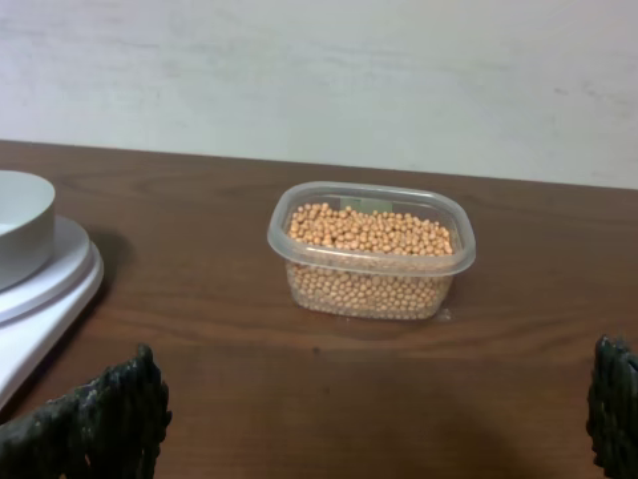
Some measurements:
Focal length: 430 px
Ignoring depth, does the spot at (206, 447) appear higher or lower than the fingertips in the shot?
Lower.
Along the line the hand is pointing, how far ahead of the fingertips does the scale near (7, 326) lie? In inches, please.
About 6.3 inches.
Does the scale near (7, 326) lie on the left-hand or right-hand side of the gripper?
Left.
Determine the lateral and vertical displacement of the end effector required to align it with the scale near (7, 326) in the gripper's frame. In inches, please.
Left by 9.5 inches; down by 4.0 inches.
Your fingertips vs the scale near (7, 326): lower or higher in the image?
Lower.
